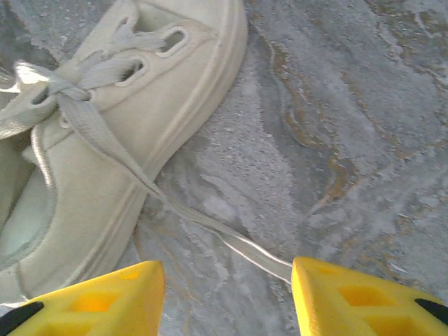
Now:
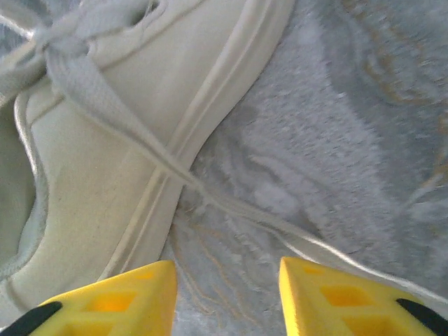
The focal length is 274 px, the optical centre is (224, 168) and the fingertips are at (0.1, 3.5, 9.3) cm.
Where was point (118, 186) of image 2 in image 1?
[104, 195]
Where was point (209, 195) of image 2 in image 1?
[170, 204]
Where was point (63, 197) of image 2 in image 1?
[66, 203]
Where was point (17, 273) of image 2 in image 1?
[24, 259]
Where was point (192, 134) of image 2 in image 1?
[159, 157]
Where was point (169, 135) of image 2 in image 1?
[144, 159]
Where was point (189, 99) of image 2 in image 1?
[159, 133]
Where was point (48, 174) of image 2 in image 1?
[59, 187]
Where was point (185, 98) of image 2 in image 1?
[157, 132]
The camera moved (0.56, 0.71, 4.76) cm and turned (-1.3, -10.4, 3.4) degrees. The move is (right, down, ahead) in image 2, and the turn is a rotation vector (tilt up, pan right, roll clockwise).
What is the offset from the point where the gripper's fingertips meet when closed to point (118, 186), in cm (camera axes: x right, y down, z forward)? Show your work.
Same point in image 1: (104, 195)
Lens distortion: small
Corrected for the turn = (104, 195) rotated by (1.3, 10.4, -3.4) degrees = (161, 193)
Parallax in x = 161 − 118 = 43 px
Pixels from centre = 161 − 224 = -63 px
Depth = (focal length × move right − pixels from centre × move ahead) / parallax = (274 × 0.56 − (-63) × 4.76) / 43 = (153.44 − (-299.88)) / 43 = 453.32 / 43 = 10.5 cm
Right of the camera = (x − centre x) × depth / focal length = (118 − 224) × 10.5 / 274 = -4.1 cm
Down from the camera = (y − centre y) × depth / focal length = (186 − 168) × 10.5 / 274 = 0.7 cm
Offset = (right, down, depth) − fingertips = (-4.1, 0.7, 10.5) − (0.1, 3.5, 9.3) = (-4.2, -2.8, 1.2) cm
Between the fingers? no
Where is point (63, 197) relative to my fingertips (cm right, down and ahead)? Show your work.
Same point in image 1: (66, 203)
Lens distortion: small
Corrected for the turn = (66, 203) rotated by (1.3, 10.4, -3.4) degrees = (129, 201)
Parallax in x = 129 − 63 = 66 px
Pixels from centre = 129 − 224 = -95 px
Depth = (focal length × move right − pixels from centre × move ahead) / parallax = (274 × 0.56 − (-95) × 4.76) / 66 = (153.44 − (-452.2)) / 66 = 605.64 / 66 = 9.2 cm
Right of the camera = (x − centre x) × depth / focal length = (63 − 224) × 9.2 / 274 = -5.4 cm
Down from the camera = (y − centre y) × depth / focal length = (197 − 168) × 9.2 / 274 = 1.0 cm
Offset = (right, down, depth) − fingertips = (-5.4, 1.0, 9.2) − (0.1, 3.5, 9.3) = (-5.5, -2.5, -0.1) cm
Between the fingers? no
